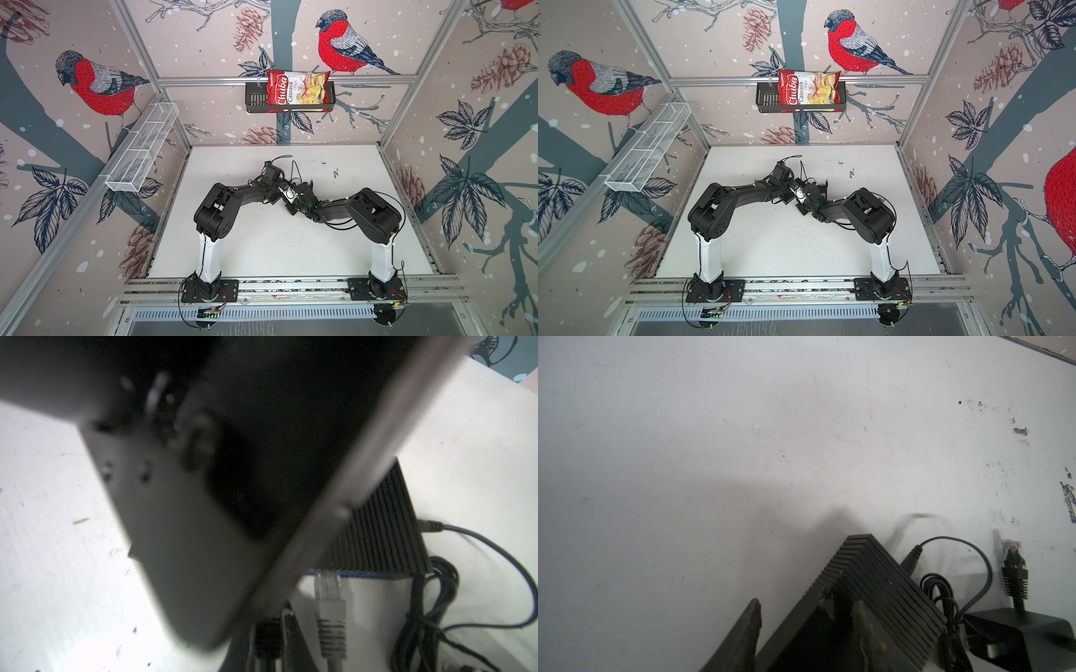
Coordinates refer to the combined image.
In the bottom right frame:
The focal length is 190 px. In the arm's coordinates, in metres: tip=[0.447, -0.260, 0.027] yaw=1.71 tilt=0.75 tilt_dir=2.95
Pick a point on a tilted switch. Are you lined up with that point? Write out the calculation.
Tilted switch: pixel (886, 592)
Where the gripper would land if lowered straight down: (792, 598)
Error right in the image ≈ 0.045 m
Error up in the image ≈ 0.006 m
Image right, in the arm's axes = (cos(yaw), sin(yaw)) = (cos(1.71), sin(1.71)) = (-0.139, 0.990)
Image up, in the arm's axes = (-sin(yaw), cos(yaw)) = (-0.990, -0.139)
Move = error right × image right + error up × image up = 0.045 × (-0.139, 0.990) + 0.006 × (-0.990, -0.139) = (-0.012, 0.044) m
Target = tip + move = (0.447, -0.260) + (-0.012, 0.044) = (0.435, -0.216) m
Length of the move = √((-0.012)² + 0.044²) = 0.046 m
Lined up (within 0.02 m)? 0.046 ≥ 0.02, so no
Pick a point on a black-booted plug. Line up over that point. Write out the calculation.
Black-booted plug: pixel (1013, 566)
Where the gripper would land if lowered straight down: (792, 598)
Error right in the image ≈ 0.186 m
Error up in the image ≈ 0.012 m
Image right, in the arm's axes = (cos(yaw), sin(yaw)) = (cos(1.71), sin(1.71)) = (-0.139, 0.990)
Image up, in the arm's axes = (-sin(yaw), cos(yaw)) = (-0.990, -0.139)
Move = error right × image right + error up × image up = 0.186 × (-0.139, 0.990) + 0.012 × (-0.990, -0.139) = (-0.038, 0.182) m
Target = tip + move = (0.447, -0.260) + (-0.038, 0.182) = (0.409, -0.078) m
Length of the move = √((-0.038)² + 0.182²) = 0.186 m
Lined up to begin with (within 0.02 m)? 0.186 ≥ 0.02, so no
